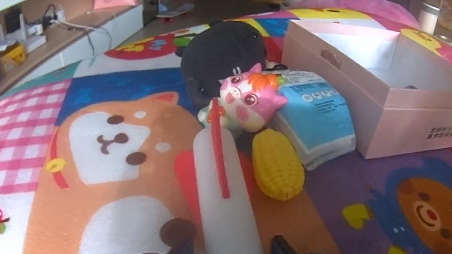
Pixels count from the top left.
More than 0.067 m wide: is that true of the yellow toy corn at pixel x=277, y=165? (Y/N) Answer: N.
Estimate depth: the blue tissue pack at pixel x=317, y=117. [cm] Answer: 21.2 cm.
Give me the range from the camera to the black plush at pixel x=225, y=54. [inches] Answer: 10.4 in.
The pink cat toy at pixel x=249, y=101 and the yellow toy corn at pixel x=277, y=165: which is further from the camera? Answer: The pink cat toy.
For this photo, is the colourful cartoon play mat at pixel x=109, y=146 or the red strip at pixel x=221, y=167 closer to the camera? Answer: The red strip.
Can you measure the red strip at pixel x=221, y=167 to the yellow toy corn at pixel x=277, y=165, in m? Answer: 0.039 m.
